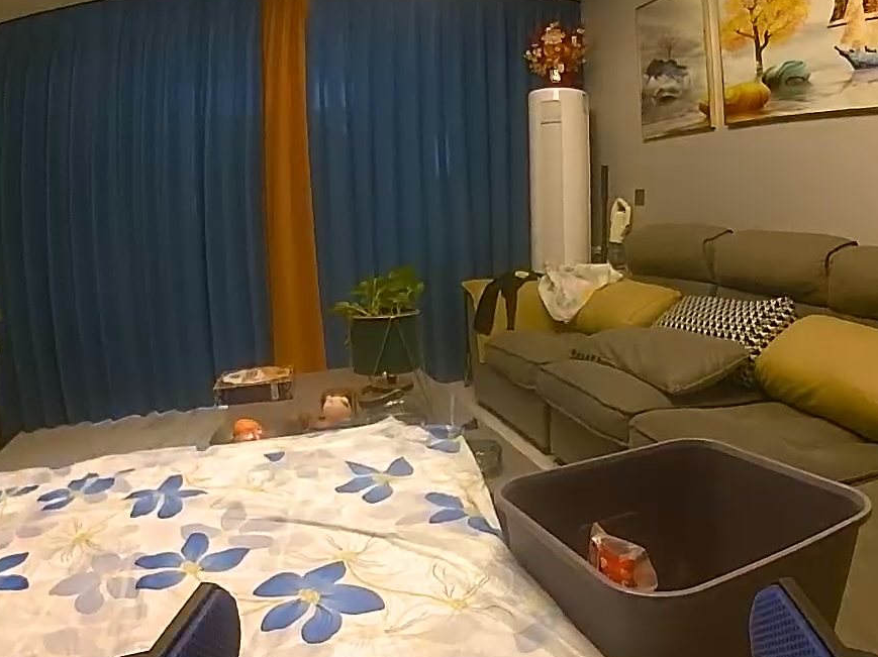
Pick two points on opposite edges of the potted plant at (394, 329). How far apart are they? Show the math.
Actual span ≈ 19.3 cm
Edge pixels: (348, 344), (420, 321)
Apparent span = √((420 − 348)² + (344 − 321)²) = 76 px
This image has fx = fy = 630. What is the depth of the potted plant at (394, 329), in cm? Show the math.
Depth = focal length × actual span ÷ apparent span = 630 × 19.3 ÷ 76 = 160.0 cm
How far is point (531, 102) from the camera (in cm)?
326.6
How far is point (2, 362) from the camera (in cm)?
269.9
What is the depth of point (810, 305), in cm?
197.6
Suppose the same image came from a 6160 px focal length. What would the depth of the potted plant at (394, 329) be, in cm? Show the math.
Depth = focal length × actual span ÷ apparent span = 6160 × 19.3 ÷ 76 = 1564.3 cm
